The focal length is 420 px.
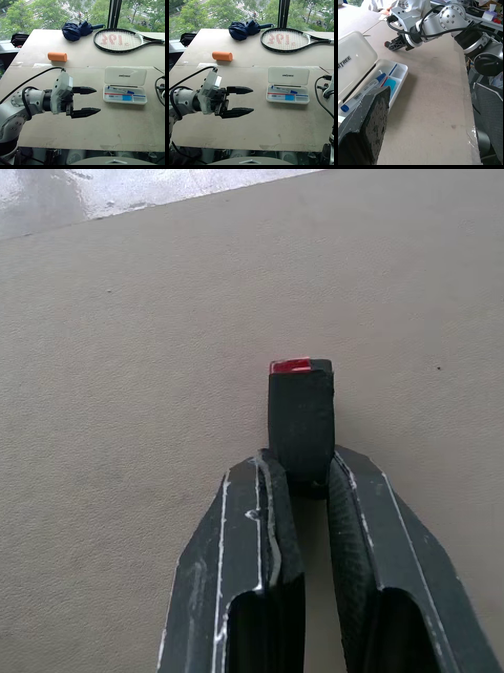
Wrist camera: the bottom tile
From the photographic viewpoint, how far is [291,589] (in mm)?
61

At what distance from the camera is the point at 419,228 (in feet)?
0.469

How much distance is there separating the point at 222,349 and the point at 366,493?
0.218 ft

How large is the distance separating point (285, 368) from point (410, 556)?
0.170 feet

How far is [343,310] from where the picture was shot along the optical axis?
12.9 centimetres

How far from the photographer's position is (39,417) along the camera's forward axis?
0.368 ft

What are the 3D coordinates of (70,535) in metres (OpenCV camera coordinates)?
(-0.044, 0.028, 0.100)

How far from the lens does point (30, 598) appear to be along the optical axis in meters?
0.094

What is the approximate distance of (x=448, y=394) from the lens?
11.8cm

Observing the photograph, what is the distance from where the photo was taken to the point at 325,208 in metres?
0.145

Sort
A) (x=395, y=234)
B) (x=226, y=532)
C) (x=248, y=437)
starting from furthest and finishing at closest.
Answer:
(x=395, y=234) > (x=248, y=437) > (x=226, y=532)

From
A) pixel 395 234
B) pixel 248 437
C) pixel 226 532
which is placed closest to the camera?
pixel 226 532

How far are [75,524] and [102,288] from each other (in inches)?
2.88

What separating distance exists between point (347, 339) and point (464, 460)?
47 mm

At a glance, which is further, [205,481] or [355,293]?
[355,293]

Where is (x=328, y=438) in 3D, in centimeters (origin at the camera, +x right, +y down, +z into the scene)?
(1.7, 0.4, 9.2)

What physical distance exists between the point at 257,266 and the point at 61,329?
6.5 centimetres

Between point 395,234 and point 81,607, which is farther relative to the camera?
point 395,234

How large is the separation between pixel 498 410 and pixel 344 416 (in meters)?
0.044

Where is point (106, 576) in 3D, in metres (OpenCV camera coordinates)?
(-0.034, 0.037, 0.097)

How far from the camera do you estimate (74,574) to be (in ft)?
0.318

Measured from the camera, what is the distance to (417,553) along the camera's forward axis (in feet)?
0.206

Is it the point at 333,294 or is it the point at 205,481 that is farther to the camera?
the point at 333,294
